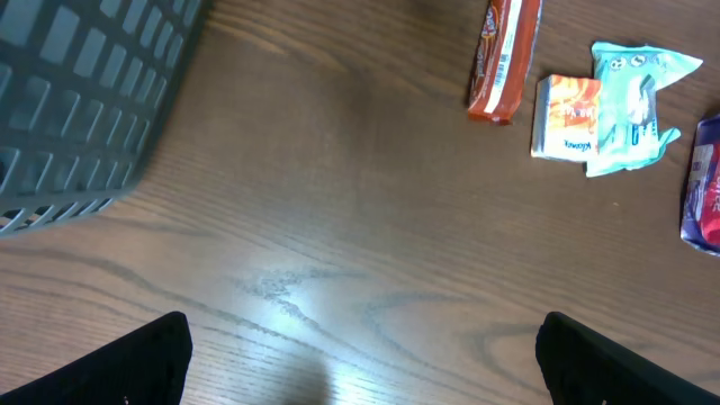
- gripper advance to level with the purple pack at column 701, row 215: 9.3 inches
- required lateral move for the purple pack at column 701, row 215: right
